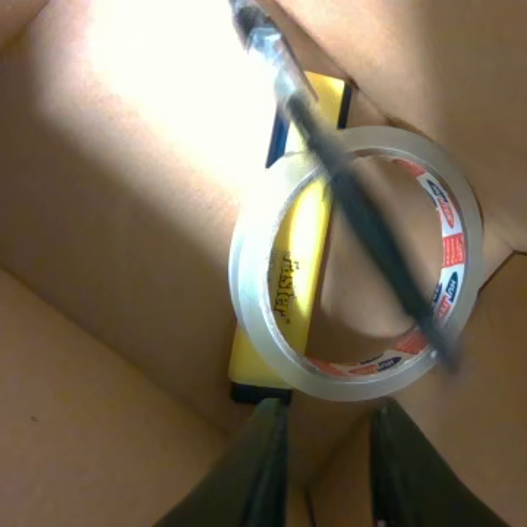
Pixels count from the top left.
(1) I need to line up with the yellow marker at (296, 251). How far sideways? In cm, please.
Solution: 1.1 to the left
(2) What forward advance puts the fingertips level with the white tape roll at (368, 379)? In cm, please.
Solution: 6.4
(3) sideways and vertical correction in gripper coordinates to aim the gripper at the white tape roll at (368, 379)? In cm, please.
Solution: 1.4 to the right, then 3.7 down
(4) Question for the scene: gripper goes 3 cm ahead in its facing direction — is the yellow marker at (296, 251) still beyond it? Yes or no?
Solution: yes
